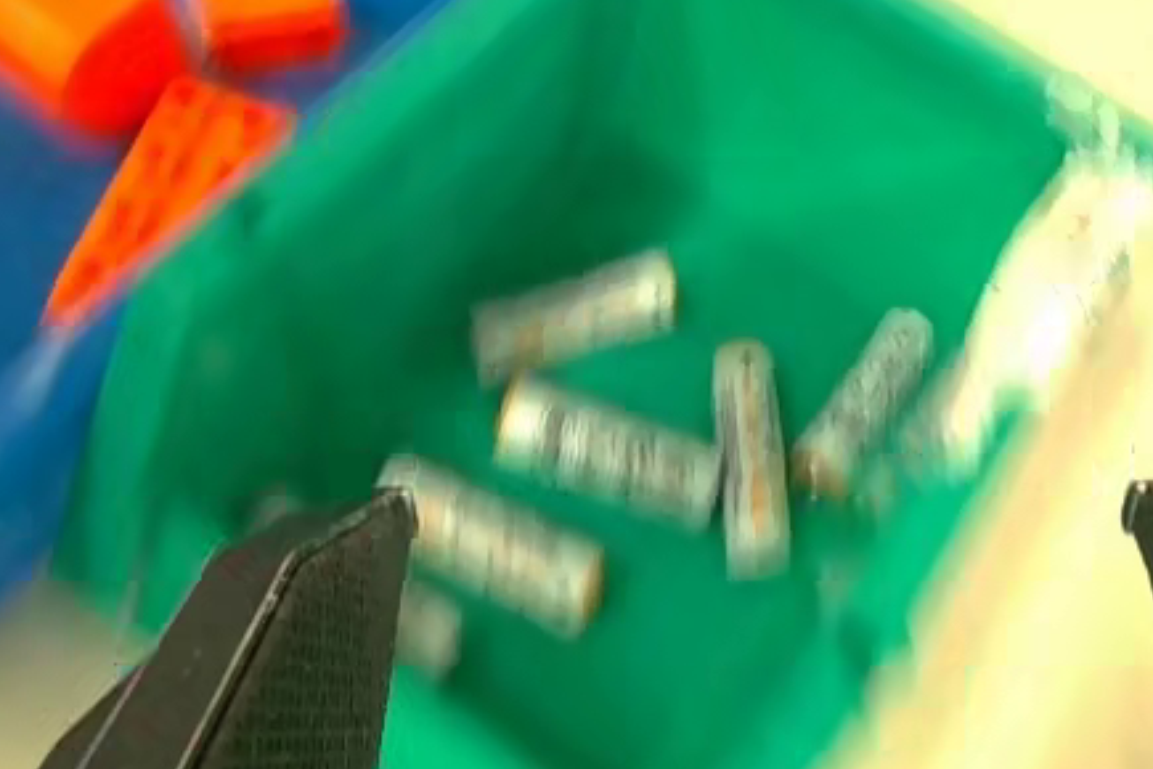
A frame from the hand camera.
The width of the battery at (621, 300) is 0.7 inches.
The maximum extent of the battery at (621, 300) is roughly 1.9 inches.
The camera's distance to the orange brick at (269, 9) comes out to 9.6 inches.
